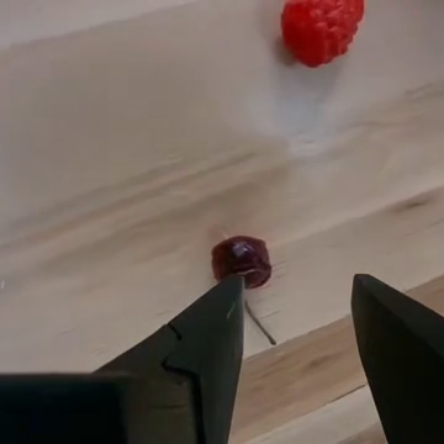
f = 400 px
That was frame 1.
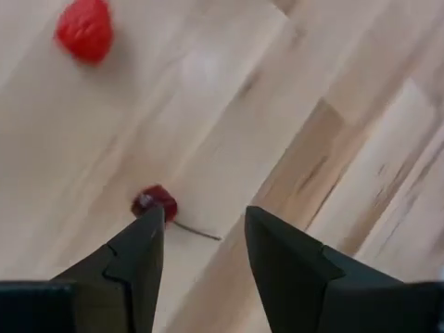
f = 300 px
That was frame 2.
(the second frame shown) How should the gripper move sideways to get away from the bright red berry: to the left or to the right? right
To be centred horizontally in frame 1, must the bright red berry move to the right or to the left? left
